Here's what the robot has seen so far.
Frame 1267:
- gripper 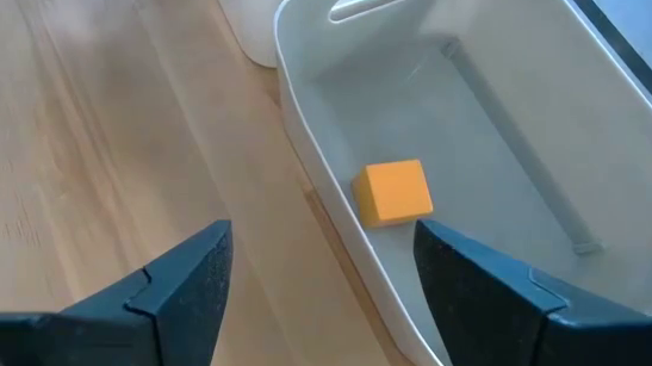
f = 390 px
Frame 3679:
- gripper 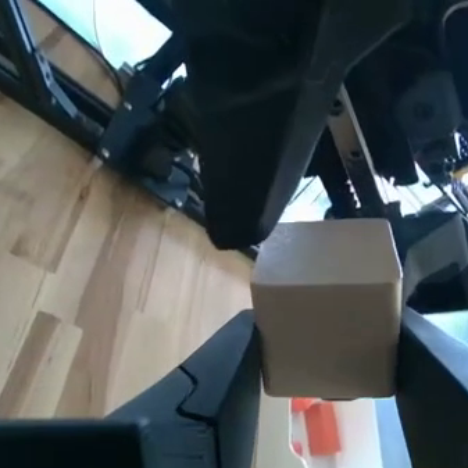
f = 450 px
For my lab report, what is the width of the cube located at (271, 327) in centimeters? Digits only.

3.0

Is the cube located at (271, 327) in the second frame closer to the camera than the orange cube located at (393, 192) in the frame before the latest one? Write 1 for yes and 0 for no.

1

